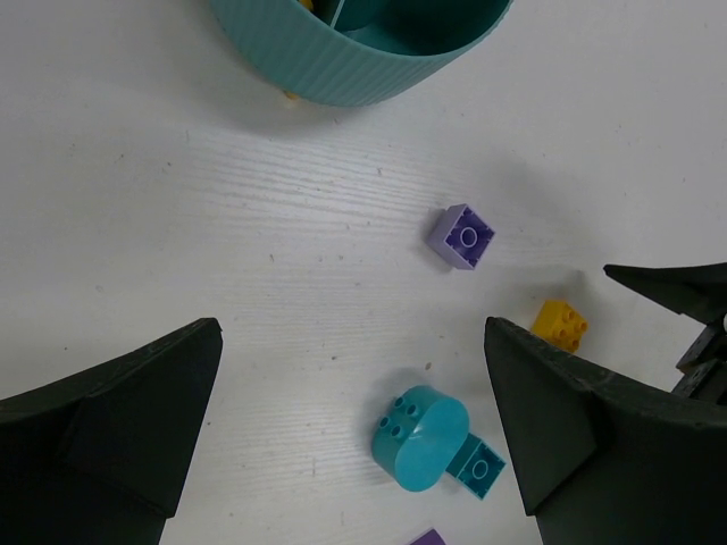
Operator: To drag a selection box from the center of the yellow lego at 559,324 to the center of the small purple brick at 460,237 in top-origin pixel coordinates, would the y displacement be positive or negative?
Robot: negative
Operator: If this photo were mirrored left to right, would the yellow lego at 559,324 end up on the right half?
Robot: no
